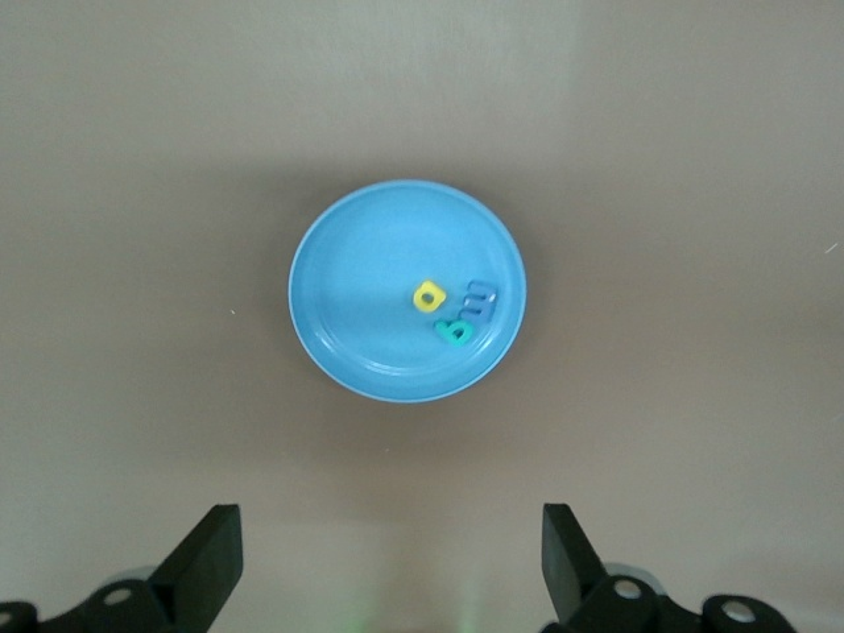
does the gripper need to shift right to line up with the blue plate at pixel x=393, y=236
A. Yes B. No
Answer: B
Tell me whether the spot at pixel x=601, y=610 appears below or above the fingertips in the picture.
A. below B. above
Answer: A
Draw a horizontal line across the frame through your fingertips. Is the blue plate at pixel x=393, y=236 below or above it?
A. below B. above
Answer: B
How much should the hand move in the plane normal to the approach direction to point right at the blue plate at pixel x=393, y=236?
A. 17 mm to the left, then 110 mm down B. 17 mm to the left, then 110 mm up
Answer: B
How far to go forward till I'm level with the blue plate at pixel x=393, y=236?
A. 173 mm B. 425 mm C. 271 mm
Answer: C
